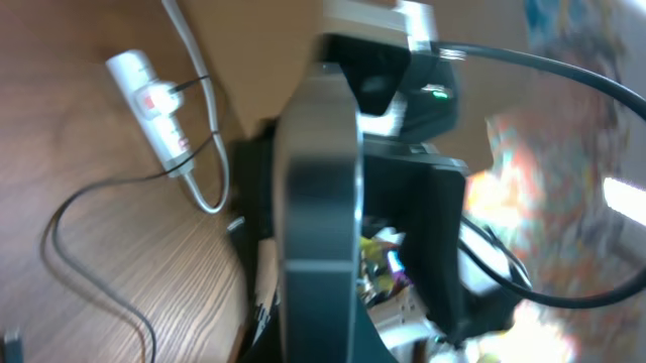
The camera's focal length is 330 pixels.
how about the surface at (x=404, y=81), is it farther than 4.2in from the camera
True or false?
True.
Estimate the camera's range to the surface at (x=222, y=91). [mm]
878
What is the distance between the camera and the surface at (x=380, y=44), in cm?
12.9
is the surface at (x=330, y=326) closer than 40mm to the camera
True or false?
False.
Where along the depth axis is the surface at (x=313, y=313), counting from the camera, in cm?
6.1
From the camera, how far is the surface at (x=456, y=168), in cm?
16.5
